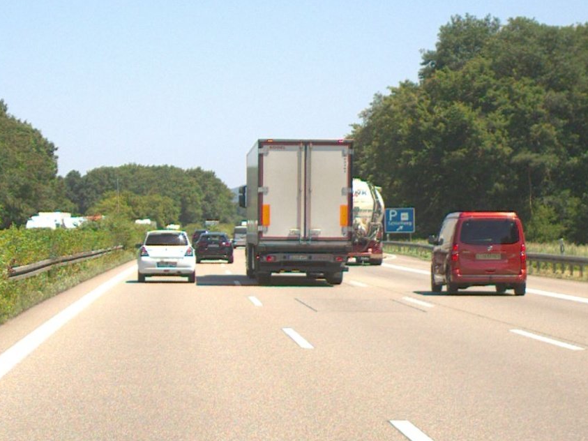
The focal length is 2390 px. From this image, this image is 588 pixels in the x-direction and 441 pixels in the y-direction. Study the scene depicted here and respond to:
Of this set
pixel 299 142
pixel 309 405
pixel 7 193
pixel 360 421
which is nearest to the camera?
pixel 360 421

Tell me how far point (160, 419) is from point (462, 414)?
2562 millimetres

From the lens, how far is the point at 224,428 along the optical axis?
17957 mm

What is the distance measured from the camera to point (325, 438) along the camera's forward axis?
17155 millimetres

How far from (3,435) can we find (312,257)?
47.4m

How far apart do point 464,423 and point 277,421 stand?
1.49 meters

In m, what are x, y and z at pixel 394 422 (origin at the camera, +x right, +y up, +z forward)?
(0.78, -1.57, 18.72)

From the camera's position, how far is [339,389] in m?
22.1

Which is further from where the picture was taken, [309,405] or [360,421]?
[309,405]

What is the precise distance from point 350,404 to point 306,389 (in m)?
1.63

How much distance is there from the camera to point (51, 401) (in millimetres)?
20537

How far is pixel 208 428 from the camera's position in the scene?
17946 millimetres

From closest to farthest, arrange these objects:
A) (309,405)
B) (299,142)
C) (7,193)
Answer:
(309,405)
(7,193)
(299,142)

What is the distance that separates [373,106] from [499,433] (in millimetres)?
46863

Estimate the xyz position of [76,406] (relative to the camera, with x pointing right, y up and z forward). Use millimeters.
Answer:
(-1810, -1536, 19847)

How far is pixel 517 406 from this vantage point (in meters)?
20.3

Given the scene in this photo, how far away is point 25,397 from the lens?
67.7 ft

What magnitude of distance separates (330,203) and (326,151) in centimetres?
138

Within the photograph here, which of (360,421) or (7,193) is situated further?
(7,193)

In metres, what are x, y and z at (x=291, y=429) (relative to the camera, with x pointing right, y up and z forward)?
(-0.01, -1.56, 17.93)

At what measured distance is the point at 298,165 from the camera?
211 ft

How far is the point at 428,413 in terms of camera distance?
19.7m

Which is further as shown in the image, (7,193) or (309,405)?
(7,193)
